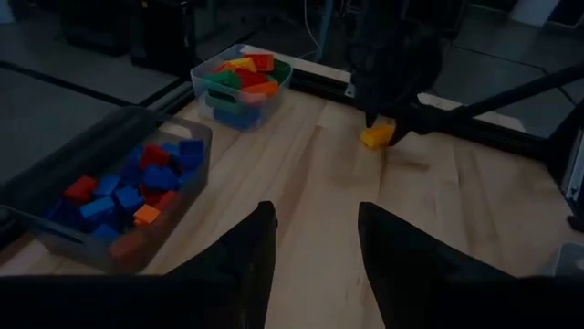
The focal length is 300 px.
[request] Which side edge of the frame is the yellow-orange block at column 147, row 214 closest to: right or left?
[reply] left
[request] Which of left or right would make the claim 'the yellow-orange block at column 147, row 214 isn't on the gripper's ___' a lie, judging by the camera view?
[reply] left
